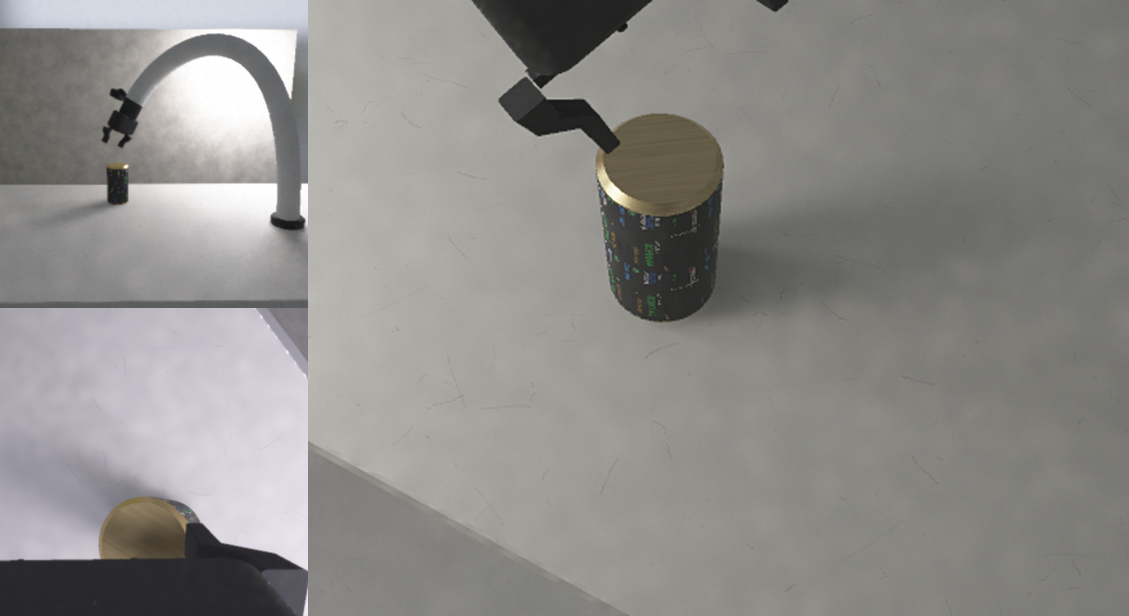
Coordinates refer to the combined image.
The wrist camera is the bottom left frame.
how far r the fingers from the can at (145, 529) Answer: 66 mm.
